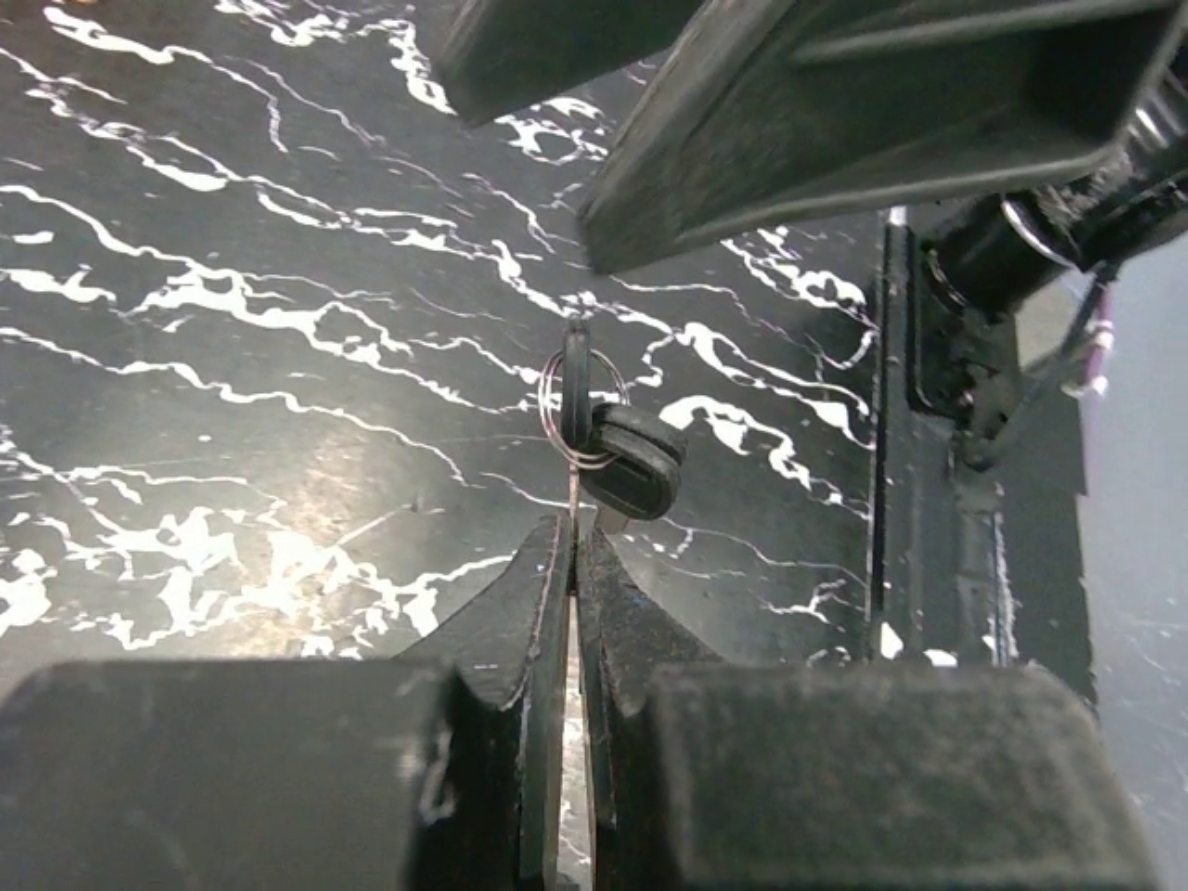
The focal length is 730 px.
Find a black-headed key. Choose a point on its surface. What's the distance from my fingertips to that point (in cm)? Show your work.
Where the fingertips would meet: at (571, 543), depth ≈ 14.9 cm
Black-headed key: at (637, 487), depth ≈ 14.3 cm
Forward = object depth − fingertip depth = 14.3 − 14.9 = -0.6 cm
Right of the fingertips ≈ 1.3 cm
Down from the fingertips ≈ -1.2 cm
Straight-line distance = √(forward² + right² + down²) = √((-0.6)² + 1.3² + (-1.2)²) = 1.9 cm
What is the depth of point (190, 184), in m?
0.307
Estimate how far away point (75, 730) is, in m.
0.031
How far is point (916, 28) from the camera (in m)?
0.090
